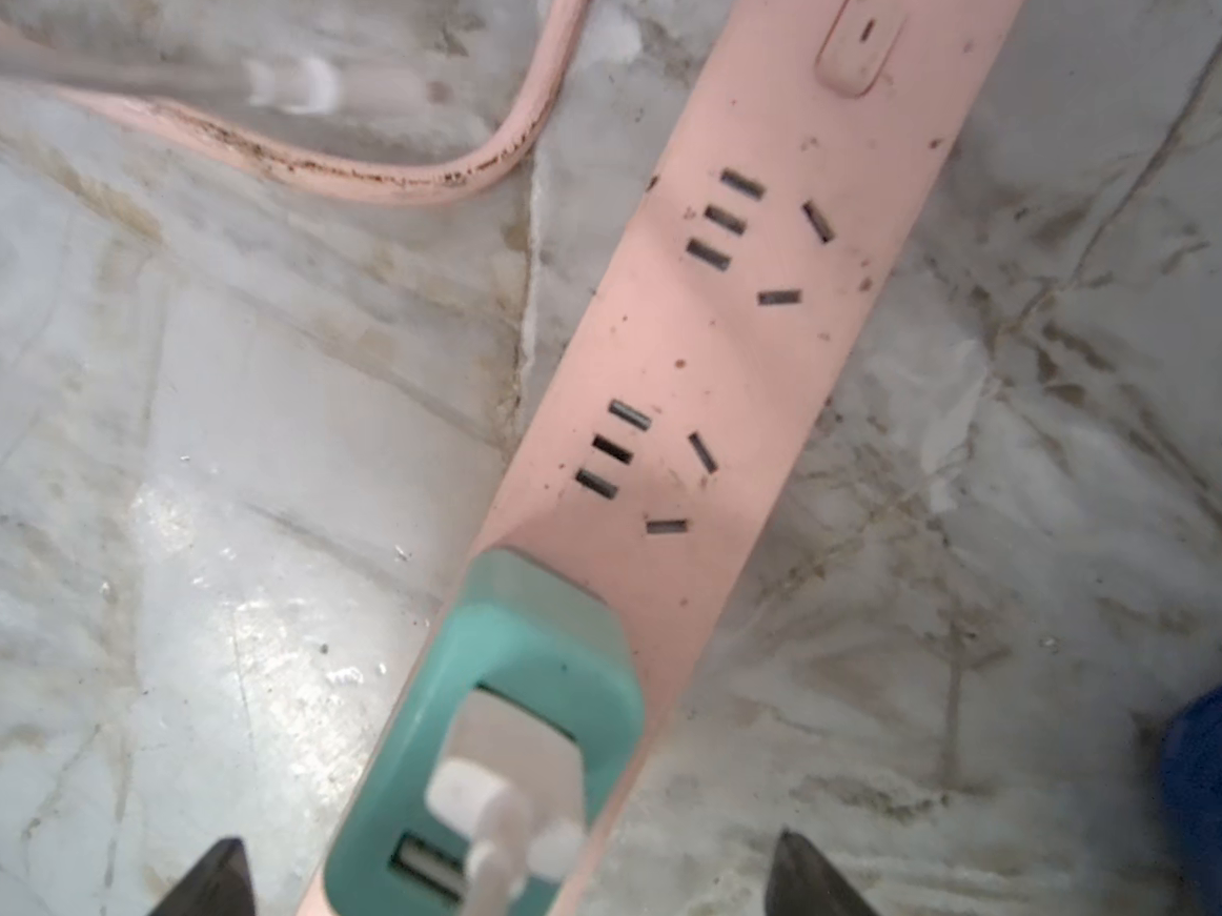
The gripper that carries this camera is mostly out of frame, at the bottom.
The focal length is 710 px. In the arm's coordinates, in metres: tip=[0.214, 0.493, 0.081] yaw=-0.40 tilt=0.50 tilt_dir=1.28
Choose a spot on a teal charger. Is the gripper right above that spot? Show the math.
Teal charger: pixel (535, 632)
Spot straight below the gripper: (530, 733)
Error right in the picture ≈ 0.003 m
Error up in the picture ≈ 0.032 m
Picture right, in the arm's axes = (cos(yaw), sin(yaw)) = (cos(-0.40), sin(-0.40)) = (0.921, -0.389)
Picture up, in the arm's axes = (-sin(yaw), cos(yaw)) = (0.389, 0.921)
Move = error right * picture right + error up * picture up = 0.003 * (0.921, -0.389) + 0.032 * (0.389, 0.921) = (0.015, 0.028) m
New position = tip + move = (0.214, 0.493) + (0.015, 0.028) = (0.229, 0.521) m
Distance to move = sqrt(0.015^2 + 0.028^2) = 0.032 m
Lined up (within 0.02 m)? 0.032 >= 0.02, so no
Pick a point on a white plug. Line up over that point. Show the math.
White plug: pixel (481, 784)
Spot straight below the gripper: (530, 733)
Error right in the picture ≈ -0.003 m
Error up in the picture ≈ 0.019 m, after correcting for the viewing angle (in raw pixels, the point is below the landing spot)
Picture right, in the arm's axes = (cos(yaw), sin(yaw)) = (cos(-0.40), sin(-0.40)) = (0.921, -0.389)
Picture up, in the arm's axes = (-sin(yaw), cos(yaw)) = (0.389, 0.921)
Move = error right * picture right + error up * picture up = -0.003 * (0.921, -0.389) + 0.019 * (0.389, 0.921) = (0.005, 0.019) m
New position = tip + move = (0.214, 0.493) + (0.005, 0.019) = (0.219, 0.512) m
Distance to move = sqrt(0.005^2 + 0.019^2) = 0.01965 m
Lined up before moving (within 0.02 m)? 0.01965 < 0.02, so yes
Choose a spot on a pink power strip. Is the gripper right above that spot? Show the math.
Pink power strip: pixel (774, 283)
Spot straight below the gripper: (530, 733)
Error right in the picture ≈ 0.042 m
Error up in the picture ≈ 0.083 m
Picture right, in the arm's axes = (cos(yaw), sin(yaw)) = (cos(-0.40), sin(-0.40)) = (0.921, -0.389)
Picture up, in the arm's axes = (-sin(yaw), cos(yaw)) = (0.389, 0.921)
Move = error right * picture right + error up * picture up = 0.042 * (0.921, -0.389) + 0.083 * (0.389, 0.921) = (0.071, 0.060) m
New position = tip + move = (0.214, 0.493) + (0.071, 0.060) = (0.285, 0.553) m
Distance to move = sqrt(0.071^2 + 0.060^2) = 0.093 m
Lined up (within 0.02 m)? 0.093 >= 0.02, so no
